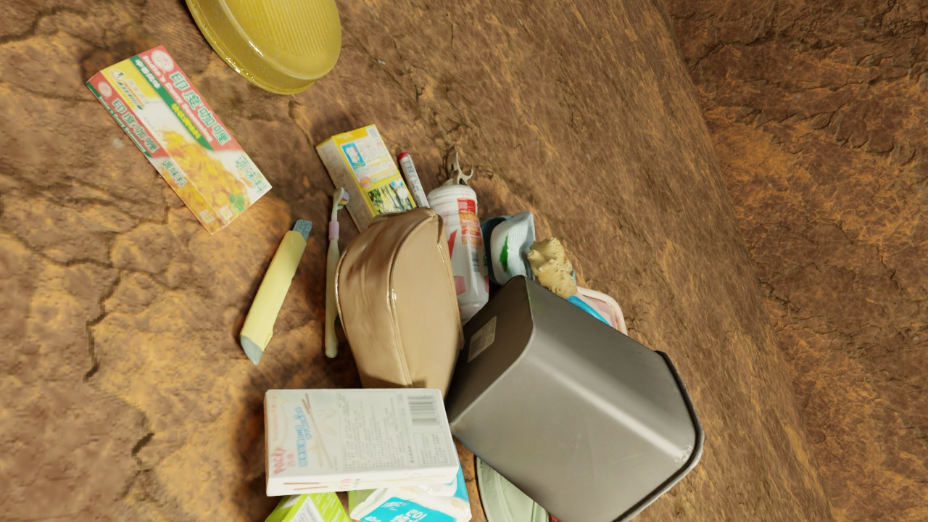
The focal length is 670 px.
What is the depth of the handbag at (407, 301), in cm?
65.6
